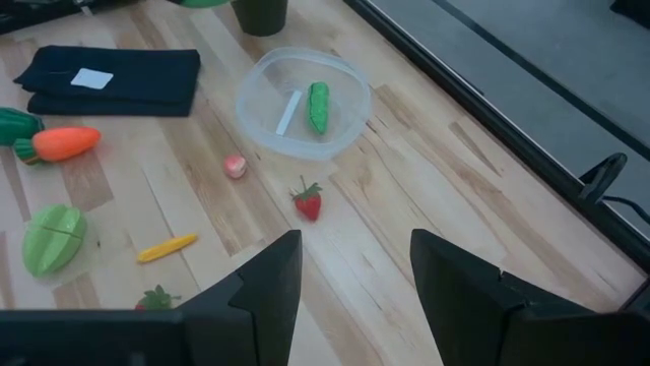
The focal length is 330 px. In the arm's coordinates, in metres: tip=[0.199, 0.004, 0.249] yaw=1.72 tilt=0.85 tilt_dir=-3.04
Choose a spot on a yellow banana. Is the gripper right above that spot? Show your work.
Yellow banana: at (175, 244)
Where the gripper would land: (322, 322)
Error right in the image ~ -0.171 m
Error up in the image ~ 0.081 m
Image right, in the arm's axes = (cos(yaw), sin(yaw)) = (cos(1.72), sin(1.72)) = (-0.149, 0.989)
Image up, in the arm's axes = (-sin(yaw), cos(yaw)) = (-0.989, -0.149)
Move = error right * image right + error up * image up = -0.171 * (-0.149, 0.989) + 0.081 * (-0.989, -0.149) = (-0.055, -0.181) m
Target = tip + move = (0.199, 0.004) + (-0.055, -0.181) = (0.144, -0.177) m
Length of the move = sqrt((-0.055)**2 + (-0.181)**2) = 0.189 m
Lined up (within 0.02 m)? 0.189 >= 0.02, so no
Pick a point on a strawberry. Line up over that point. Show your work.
Strawberry: at (308, 198)
Where the gripper would land: (322, 322)
Error right in the image ~ -0.019 m
Error up in the image ~ 0.135 m
Image right, in the arm's axes = (cos(yaw), sin(yaw)) = (cos(1.72), sin(1.72)) = (-0.149, 0.989)
Image up, in the arm's axes = (-sin(yaw), cos(yaw)) = (-0.989, -0.149)
Move = error right * image right + error up * image up = -0.019 * (-0.149, 0.989) + 0.135 * (-0.989, -0.149) = (-0.131, -0.039) m
Target = tip + move = (0.199, 0.004) + (-0.131, -0.039) = (0.068, -0.035) m
Length of the move = sqrt((-0.131)**2 + (-0.039)**2) = 0.137 m
Lined up before moving (within 0.02 m)? 0.137 >= 0.02, so no
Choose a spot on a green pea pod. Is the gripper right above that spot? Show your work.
Green pea pod: at (319, 89)
Where the gripper would land: (322, 322)
Error right in the image ~ -0.007 m
Error up in the image ~ 0.304 m
Image right, in the arm's axes = (cos(yaw), sin(yaw)) = (cos(1.72), sin(1.72)) = (-0.149, 0.989)
Image up, in the arm's axes = (-sin(yaw), cos(yaw)) = (-0.989, -0.149)
Move = error right * image right + error up * image up = -0.007 * (-0.149, 0.989) + 0.304 * (-0.989, -0.149) = (-0.300, -0.052) m
Target = tip + move = (0.199, 0.004) + (-0.300, -0.052) = (-0.101, -0.048) m
Length of the move = sqrt((-0.300)**2 + (-0.052)**2) = 0.304 m
Lined up (within 0.02 m)? 0.304 >= 0.02, so no
